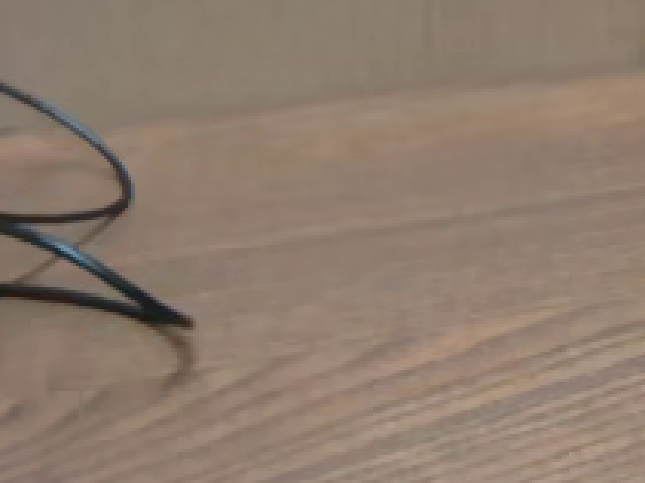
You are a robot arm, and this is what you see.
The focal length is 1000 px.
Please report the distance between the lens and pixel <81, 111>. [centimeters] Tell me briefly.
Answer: Measured from the camera, pixel <81, 111> is 62.8 centimeters away.
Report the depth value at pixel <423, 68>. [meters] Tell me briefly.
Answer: From the viewpoint of this photo, pixel <423, 68> is 0.635 meters away.
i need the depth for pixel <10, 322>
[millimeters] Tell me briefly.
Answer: The camera is separated from pixel <10, 322> by 460 millimeters.
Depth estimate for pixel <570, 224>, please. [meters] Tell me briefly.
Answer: The depth of pixel <570, 224> is 0.479 meters.
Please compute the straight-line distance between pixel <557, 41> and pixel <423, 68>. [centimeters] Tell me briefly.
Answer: From pixel <557, 41> to pixel <423, 68> it is 9.1 centimeters.
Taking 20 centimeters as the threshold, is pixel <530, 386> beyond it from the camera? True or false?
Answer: true
